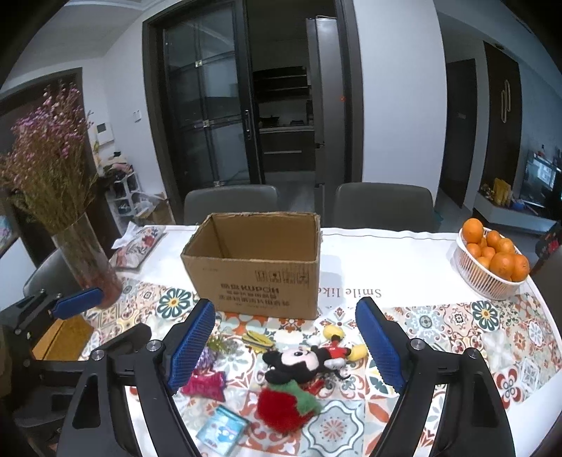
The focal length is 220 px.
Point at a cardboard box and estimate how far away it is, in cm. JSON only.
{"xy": [256, 264], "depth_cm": 31.5}
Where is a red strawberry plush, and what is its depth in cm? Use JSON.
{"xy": [285, 408], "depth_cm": 21.3}
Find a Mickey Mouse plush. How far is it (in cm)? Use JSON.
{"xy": [302, 360], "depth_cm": 26.9}
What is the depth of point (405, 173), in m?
1.236
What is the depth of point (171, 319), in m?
0.402
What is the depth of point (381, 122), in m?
1.088
